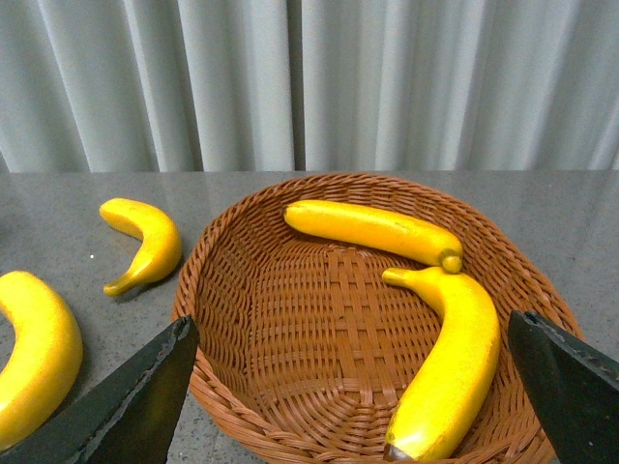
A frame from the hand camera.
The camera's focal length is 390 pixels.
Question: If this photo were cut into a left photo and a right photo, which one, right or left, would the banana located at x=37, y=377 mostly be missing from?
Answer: Right

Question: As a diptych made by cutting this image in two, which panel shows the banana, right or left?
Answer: Left

